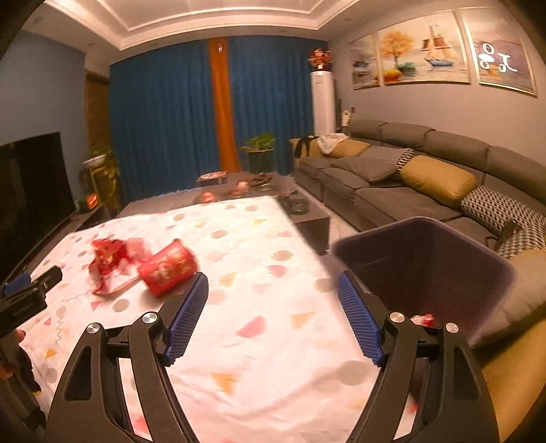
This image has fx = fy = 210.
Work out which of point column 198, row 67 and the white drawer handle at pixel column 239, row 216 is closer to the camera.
I don't see any white drawer handle in this image.
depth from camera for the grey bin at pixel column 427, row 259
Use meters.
roughly 0.32 meters
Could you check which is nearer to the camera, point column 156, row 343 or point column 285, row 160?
point column 156, row 343
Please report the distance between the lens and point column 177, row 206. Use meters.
roughly 2.52 meters
